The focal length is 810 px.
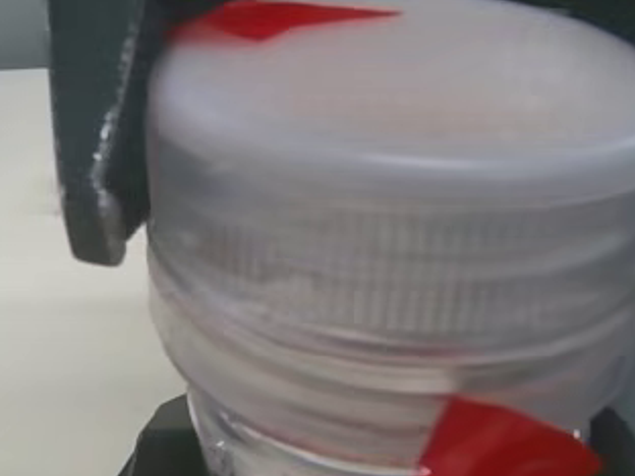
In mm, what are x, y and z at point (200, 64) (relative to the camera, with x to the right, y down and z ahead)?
(-9, -12, 59)

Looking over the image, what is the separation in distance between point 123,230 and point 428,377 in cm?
2.4

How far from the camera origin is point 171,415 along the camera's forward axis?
0.070 meters

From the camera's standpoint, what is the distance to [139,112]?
0.060 metres

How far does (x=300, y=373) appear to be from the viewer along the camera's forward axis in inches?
2.11

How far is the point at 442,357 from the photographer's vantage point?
5.2cm

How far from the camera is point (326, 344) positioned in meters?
0.052

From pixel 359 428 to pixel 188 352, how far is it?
14 millimetres

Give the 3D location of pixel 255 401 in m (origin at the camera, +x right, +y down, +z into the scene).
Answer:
(-0.004, 0.012, 0.056)

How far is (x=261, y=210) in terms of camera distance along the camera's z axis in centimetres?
5.2

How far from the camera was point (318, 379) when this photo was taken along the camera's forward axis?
0.053 m

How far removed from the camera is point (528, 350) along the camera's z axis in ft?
0.176

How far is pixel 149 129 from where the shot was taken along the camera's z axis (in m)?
0.058

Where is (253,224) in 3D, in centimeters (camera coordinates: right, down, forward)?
(-0.4, -0.1, 5.2)
